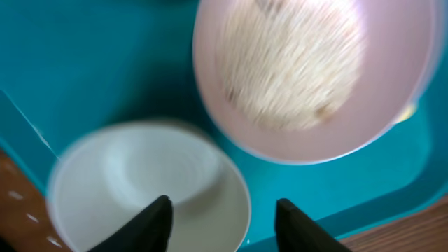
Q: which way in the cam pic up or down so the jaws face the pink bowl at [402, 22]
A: Up
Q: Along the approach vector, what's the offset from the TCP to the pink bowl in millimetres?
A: Roughly 59 millimetres
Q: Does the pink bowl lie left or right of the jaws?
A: Right
